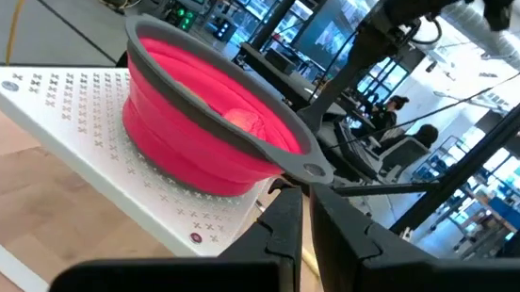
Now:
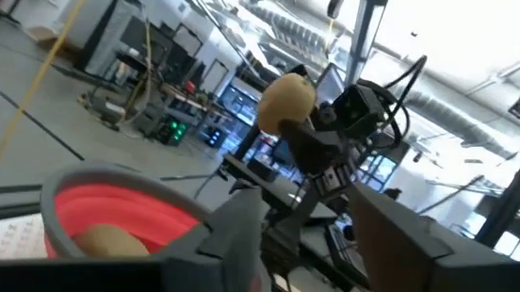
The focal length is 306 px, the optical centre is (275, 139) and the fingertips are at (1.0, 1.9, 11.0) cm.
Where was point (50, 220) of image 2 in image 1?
[147, 57]
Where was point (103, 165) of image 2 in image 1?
[161, 23]
